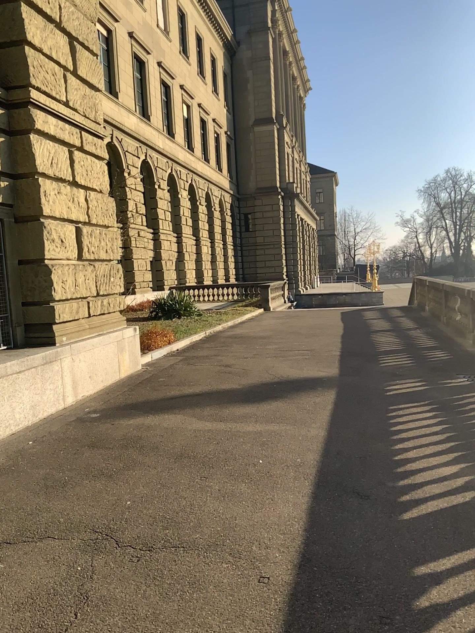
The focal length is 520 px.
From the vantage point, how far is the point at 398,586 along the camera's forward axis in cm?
265

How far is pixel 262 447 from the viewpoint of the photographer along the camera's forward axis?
4.66 meters

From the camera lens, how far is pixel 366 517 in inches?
133

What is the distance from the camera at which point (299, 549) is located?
3.01 meters

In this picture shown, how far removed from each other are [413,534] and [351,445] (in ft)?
5.10

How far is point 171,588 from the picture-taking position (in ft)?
8.61

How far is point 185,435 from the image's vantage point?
16.3 feet

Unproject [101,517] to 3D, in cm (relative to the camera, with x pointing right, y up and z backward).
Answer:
(-87, -134, -340)

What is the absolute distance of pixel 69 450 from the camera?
4758mm

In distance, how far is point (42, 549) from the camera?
119 inches

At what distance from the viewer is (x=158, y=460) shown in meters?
4.34

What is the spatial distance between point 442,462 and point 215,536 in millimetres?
2108

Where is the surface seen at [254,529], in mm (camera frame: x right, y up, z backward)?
(114, -1358, -3244)

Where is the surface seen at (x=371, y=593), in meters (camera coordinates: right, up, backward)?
(0.66, -1.39, -2.58)

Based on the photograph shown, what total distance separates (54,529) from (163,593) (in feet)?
3.42
